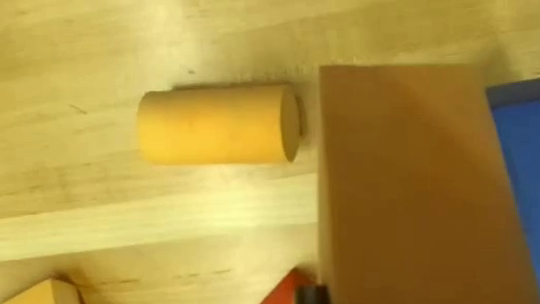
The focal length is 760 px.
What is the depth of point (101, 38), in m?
0.410
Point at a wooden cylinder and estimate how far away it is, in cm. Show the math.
Pixel: (204, 126)
Endpoints: (217, 88), (221, 163)
Size in the image = √((221 - 217)² + (163 - 88)²) = 75 px
True size ≈ 3.6 cm
Distance from the camera = focal length × true size / size in the image = 760 × 3.6 / 75 = 36.5 cm
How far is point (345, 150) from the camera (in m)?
0.153
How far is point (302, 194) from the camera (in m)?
0.406
